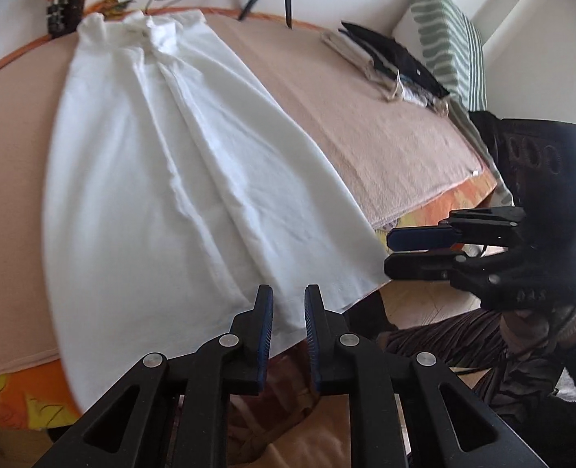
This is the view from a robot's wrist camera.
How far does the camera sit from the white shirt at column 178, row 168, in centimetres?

I'd estimate 14.7 centimetres.

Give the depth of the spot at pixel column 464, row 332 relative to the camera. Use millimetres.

302 millimetres or so.

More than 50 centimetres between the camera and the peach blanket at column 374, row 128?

nope

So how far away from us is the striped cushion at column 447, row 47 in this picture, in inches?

19.4 inches or so.

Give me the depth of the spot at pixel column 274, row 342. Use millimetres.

Looks like 125 millimetres.

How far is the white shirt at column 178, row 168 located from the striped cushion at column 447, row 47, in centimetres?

Looks like 86.0 centimetres.

